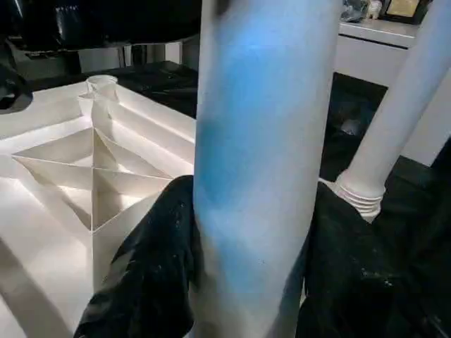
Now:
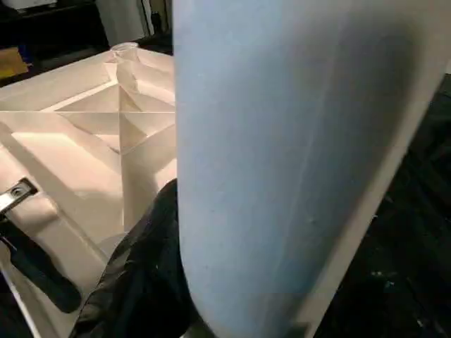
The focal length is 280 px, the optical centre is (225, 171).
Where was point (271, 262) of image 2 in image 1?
out of view
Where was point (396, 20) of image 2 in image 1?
out of view
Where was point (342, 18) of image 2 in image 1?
out of view
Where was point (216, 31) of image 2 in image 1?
out of view
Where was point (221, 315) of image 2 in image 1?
out of view
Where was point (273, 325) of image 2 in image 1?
out of view
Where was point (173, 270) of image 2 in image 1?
on the gripper
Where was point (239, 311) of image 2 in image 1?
out of view
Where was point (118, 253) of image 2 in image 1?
on the gripper
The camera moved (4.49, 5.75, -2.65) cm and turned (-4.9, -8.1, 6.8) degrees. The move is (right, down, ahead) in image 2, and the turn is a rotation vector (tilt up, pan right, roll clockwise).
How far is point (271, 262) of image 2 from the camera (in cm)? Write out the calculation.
In image 1: out of view, so can't triangulate
Estimated depth ~ 5.7 cm
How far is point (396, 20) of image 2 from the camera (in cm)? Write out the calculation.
In image 1: out of view, so can't triangulate
Estimated depth ~ 3.8 cm
